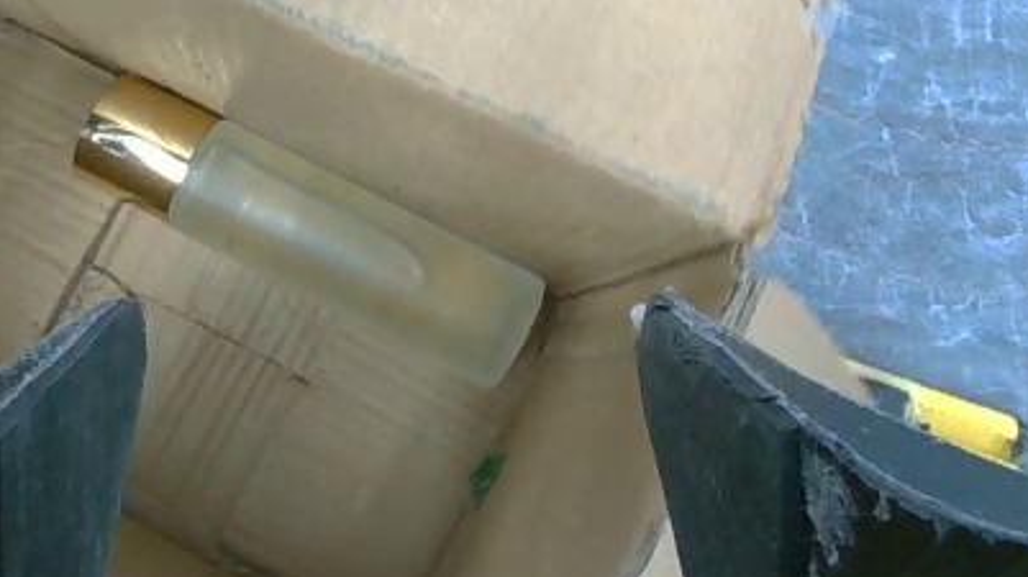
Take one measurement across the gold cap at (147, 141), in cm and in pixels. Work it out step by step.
Physical size ~ 3.7 cm
Endpoints: (92, 110), (188, 165)
Size in pixels = sqrt((188 - 92)**2 + (165 - 110)**2) = 111 px
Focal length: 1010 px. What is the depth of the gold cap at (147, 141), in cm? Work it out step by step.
Distance from the camera = focal length * physical size / size in pixels = 1010 * 3.7 / 111 = 33.7 cm
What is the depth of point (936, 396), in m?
0.380
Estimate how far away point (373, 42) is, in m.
0.216
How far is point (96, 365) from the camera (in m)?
0.128
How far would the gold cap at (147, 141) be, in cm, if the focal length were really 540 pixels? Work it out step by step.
Distance from the camera = focal length * physical size / size in pixels = 540 * 3.7 / 111 = 18.0 cm
